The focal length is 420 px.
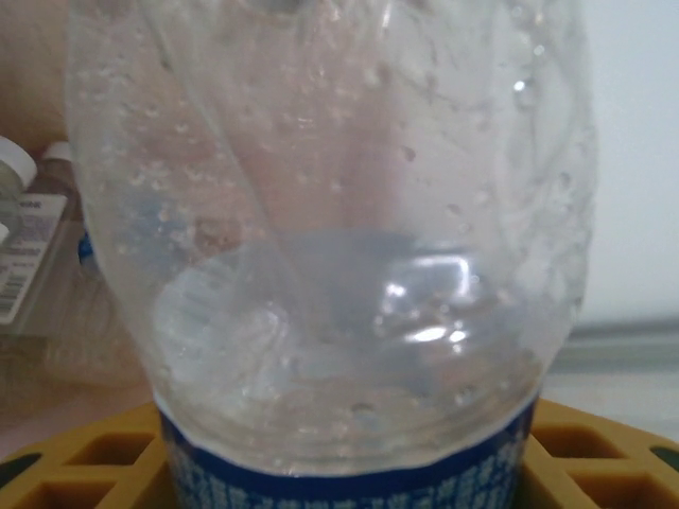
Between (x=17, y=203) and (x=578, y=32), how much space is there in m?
0.53

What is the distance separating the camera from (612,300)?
0.81m

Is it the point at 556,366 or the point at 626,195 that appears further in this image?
the point at 556,366

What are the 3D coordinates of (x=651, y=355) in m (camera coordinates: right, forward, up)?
(0.622, 0.803, -0.204)

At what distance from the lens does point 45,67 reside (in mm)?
253

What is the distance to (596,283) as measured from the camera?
77.3 cm

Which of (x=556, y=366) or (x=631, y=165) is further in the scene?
(x=556, y=366)

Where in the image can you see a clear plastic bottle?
[330, 266]

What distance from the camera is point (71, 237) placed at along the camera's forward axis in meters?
0.29

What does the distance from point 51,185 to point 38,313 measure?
0.10 metres

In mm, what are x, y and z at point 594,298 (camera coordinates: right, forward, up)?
(517, 817, -93)

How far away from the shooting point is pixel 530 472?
62 millimetres

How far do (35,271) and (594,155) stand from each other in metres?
0.62

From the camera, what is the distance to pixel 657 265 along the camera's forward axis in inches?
27.19

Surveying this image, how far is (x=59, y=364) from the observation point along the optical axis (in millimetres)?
270

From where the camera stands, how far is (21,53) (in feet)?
0.78

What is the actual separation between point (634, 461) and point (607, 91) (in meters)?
0.54

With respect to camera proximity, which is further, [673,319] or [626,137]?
[673,319]
